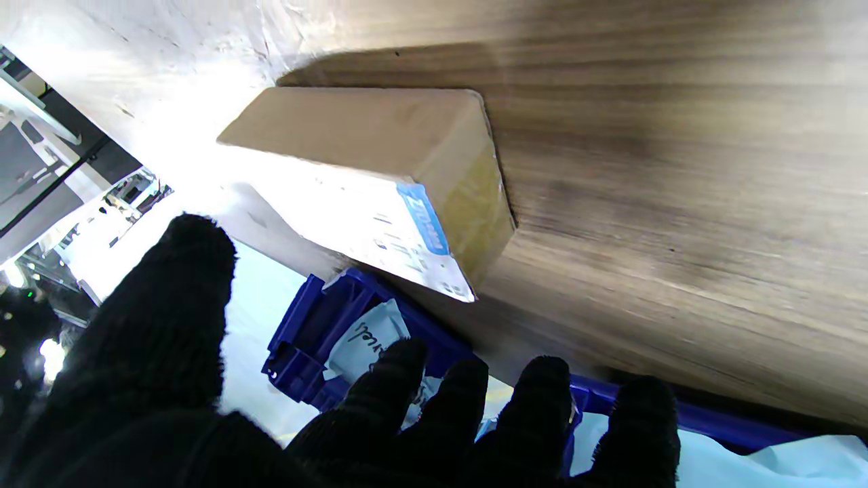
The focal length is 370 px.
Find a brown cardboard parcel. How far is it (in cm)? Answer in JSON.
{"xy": [393, 195], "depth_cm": 12.7}
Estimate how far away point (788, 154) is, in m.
0.088
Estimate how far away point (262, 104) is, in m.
0.187
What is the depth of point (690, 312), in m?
0.159
